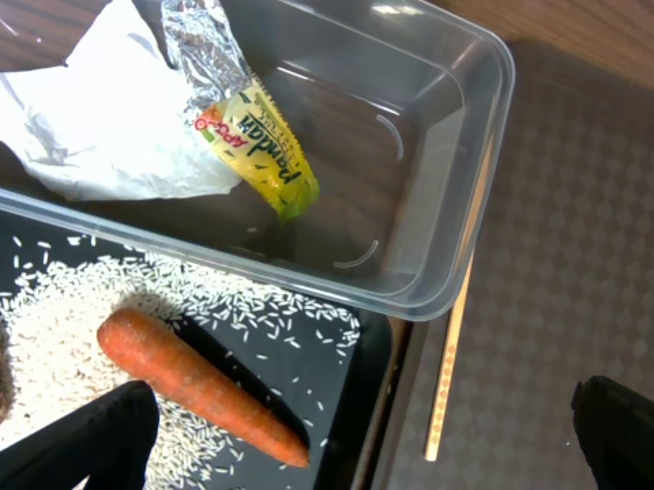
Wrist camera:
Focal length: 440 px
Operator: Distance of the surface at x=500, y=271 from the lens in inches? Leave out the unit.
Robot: 11.3
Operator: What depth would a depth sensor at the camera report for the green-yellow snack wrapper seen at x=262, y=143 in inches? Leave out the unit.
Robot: 9.5
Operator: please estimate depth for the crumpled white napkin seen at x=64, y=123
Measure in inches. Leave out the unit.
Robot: 9.6
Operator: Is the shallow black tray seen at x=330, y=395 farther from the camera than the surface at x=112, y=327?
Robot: yes
